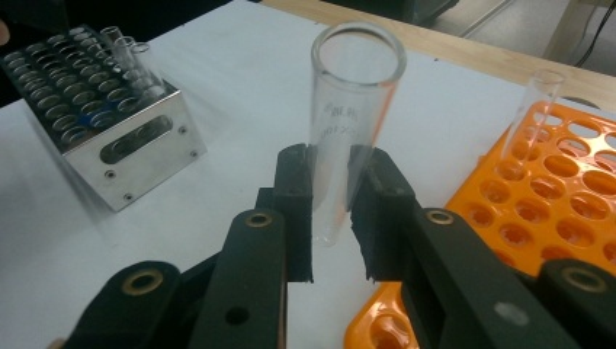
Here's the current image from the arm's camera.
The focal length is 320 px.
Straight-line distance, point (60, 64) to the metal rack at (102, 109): 12.1 cm.
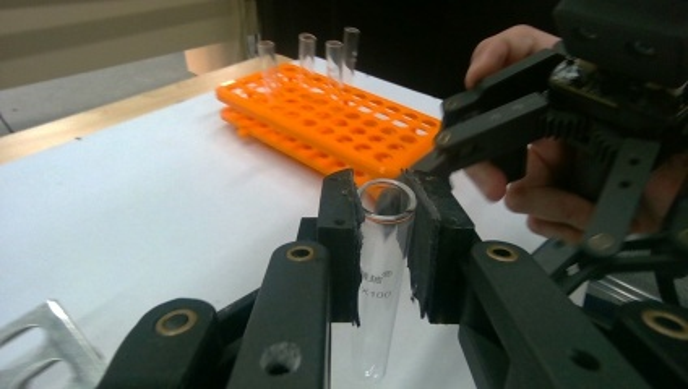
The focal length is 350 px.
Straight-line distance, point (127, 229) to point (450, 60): 101.2 cm.
